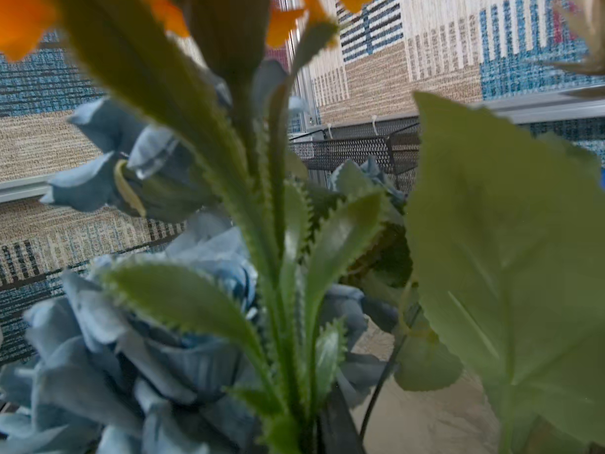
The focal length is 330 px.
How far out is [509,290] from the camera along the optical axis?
9.3 centimetres

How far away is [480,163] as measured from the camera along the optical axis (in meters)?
0.079

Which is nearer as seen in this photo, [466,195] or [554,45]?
[466,195]

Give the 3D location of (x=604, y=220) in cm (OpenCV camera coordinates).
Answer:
(6.5, -0.1, 7.2)

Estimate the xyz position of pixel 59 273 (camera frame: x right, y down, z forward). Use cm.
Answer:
(-44.1, 7.6, 61.0)

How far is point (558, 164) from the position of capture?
0.071 meters

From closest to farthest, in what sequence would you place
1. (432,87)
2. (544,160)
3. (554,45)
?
(544,160)
(554,45)
(432,87)

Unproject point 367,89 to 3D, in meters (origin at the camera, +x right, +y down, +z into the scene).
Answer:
(0.124, -0.247, 0.626)

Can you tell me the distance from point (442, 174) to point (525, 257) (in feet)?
0.094

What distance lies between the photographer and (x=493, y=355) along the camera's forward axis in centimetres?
10.4

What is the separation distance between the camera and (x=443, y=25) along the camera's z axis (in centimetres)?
46.3

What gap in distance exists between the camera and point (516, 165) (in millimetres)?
75

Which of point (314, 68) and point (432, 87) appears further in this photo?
point (314, 68)

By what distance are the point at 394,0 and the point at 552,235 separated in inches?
22.09

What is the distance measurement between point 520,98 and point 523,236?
38.9 cm

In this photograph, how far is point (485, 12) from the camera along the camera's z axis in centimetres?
41.4

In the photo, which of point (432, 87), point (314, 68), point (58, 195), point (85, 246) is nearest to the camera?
point (58, 195)

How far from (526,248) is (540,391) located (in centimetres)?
4.1

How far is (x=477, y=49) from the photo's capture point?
43.9 cm

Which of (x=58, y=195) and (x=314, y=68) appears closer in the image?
(x=58, y=195)

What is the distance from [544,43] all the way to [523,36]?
0.085 ft

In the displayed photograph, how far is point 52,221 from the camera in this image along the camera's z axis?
0.591 metres

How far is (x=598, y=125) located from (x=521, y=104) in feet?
0.269
